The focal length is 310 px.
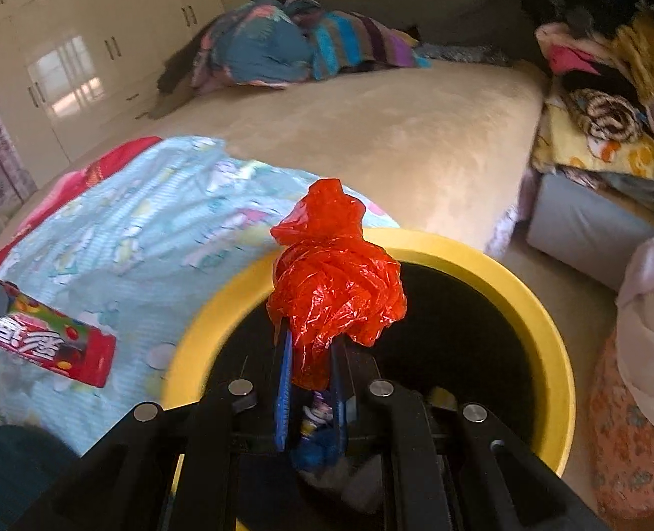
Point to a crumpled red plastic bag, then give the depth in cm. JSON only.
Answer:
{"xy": [335, 294], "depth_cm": 11.3}

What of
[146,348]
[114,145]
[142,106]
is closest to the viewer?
[146,348]

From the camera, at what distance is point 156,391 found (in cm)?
22.2

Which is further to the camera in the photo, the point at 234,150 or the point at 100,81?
the point at 100,81

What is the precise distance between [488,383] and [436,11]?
1450 millimetres

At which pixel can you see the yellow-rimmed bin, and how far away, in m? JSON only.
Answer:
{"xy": [548, 325], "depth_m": 0.163}

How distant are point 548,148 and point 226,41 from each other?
1.213m

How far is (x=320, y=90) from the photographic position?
80.4 centimetres

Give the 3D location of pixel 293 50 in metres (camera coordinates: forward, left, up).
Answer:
(0.879, 0.106, 0.752)

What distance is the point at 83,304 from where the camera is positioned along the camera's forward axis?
28.6 centimetres

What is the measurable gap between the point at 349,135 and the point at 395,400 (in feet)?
1.664

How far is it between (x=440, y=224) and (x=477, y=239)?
0.171 metres

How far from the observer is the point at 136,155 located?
648 mm

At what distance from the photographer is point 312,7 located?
107.4cm

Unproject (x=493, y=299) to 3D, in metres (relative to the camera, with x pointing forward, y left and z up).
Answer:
(0.202, -0.122, -0.026)

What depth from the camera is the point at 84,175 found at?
686 millimetres

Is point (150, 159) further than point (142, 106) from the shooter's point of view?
No

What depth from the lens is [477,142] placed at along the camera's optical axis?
457mm

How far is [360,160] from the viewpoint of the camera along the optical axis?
0.425m
